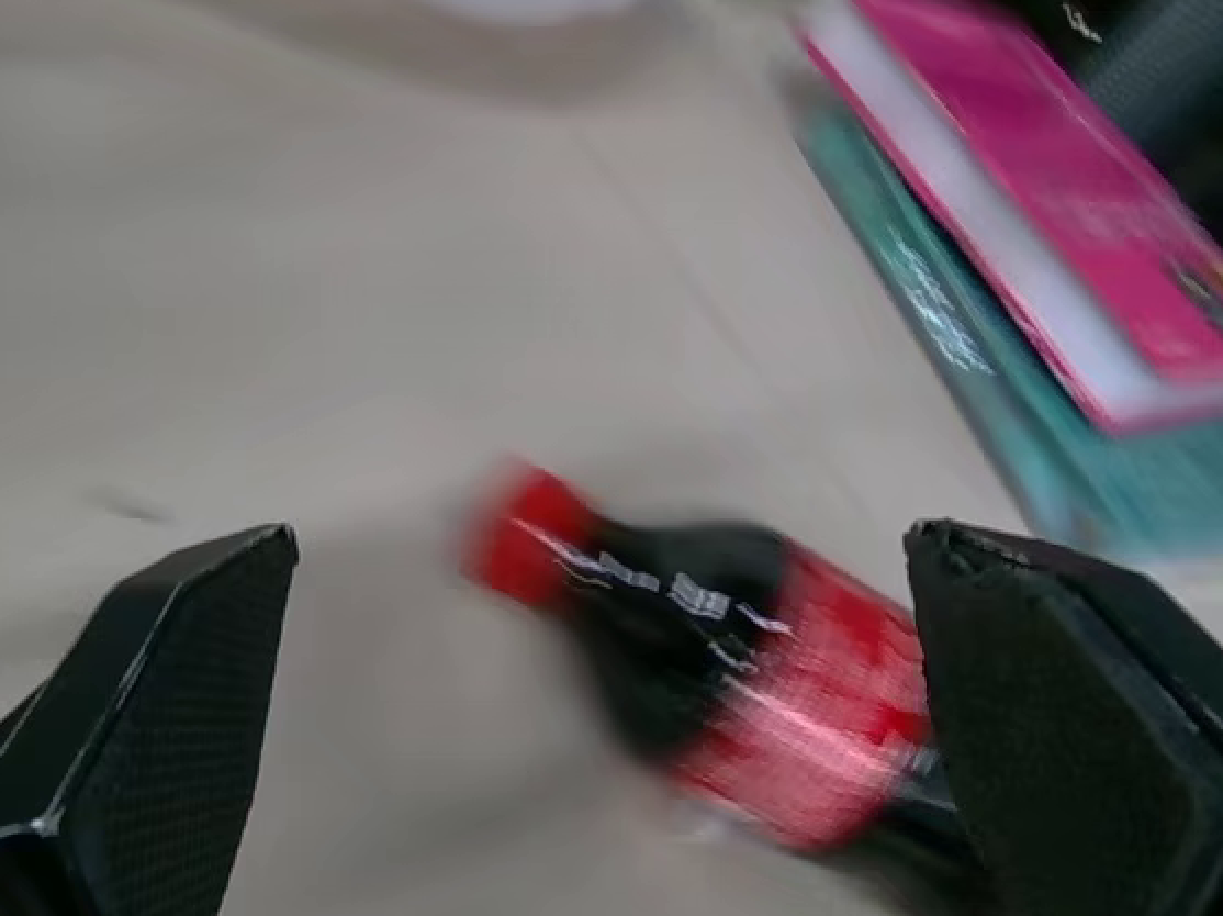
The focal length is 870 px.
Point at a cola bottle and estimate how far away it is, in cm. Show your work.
Position in the image: (754, 671)
Edge pixels: (707, 801), (844, 573)
Size in the image = sqrt((844 - 707)^2 + (801 - 573)^2) = 266 px
Actual size: about 5.7 cm
Depth = focal length * actual size / size in the image = 870 * 5.7 / 266 = 18.6 cm
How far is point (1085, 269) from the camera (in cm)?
31.3
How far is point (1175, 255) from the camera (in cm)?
34.6
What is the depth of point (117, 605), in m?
0.073
